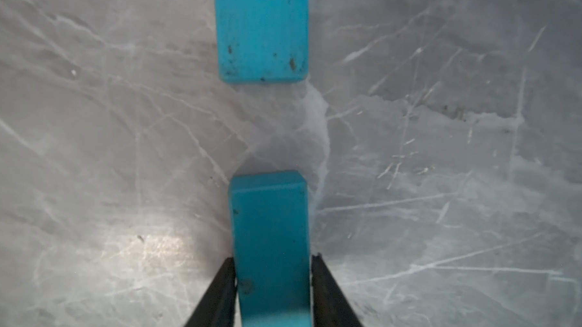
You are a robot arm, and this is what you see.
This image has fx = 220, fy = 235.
State the distance between the gripper fingertips and the blue block at (266, 197).
Close to 1.5 in.
